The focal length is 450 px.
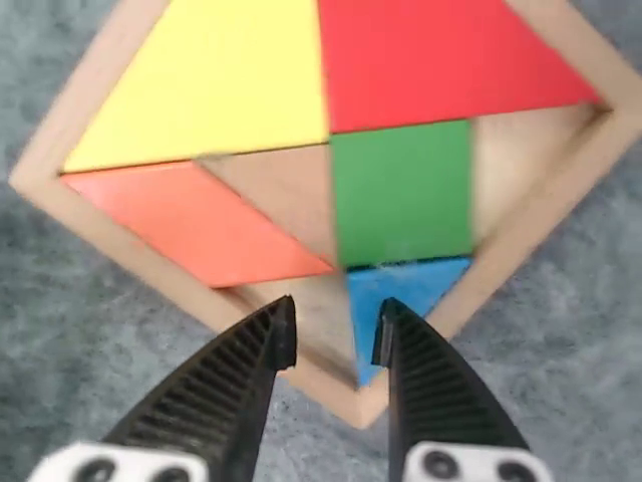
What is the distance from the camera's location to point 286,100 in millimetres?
131

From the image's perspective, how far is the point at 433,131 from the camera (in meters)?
0.13

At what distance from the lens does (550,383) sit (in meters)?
0.15

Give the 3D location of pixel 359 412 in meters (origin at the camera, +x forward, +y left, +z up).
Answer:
(0.152, -0.015, -0.059)

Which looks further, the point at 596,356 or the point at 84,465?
the point at 596,356

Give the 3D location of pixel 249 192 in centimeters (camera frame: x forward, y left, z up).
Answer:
(14.0, 2.0, 1.3)

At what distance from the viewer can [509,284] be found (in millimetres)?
141

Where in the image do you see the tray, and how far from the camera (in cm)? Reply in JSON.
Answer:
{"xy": [522, 215], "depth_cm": 13.6}

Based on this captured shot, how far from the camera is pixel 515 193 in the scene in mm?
136

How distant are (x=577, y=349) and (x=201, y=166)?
0.427 ft

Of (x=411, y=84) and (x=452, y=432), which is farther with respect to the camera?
(x=411, y=84)

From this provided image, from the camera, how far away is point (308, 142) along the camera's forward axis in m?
0.13

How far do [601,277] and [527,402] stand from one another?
0.152 feet

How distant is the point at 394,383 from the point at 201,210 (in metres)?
0.08

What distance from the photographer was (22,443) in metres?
0.16

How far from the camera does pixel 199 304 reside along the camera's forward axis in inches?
5.77

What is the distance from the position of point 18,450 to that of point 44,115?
0.12m
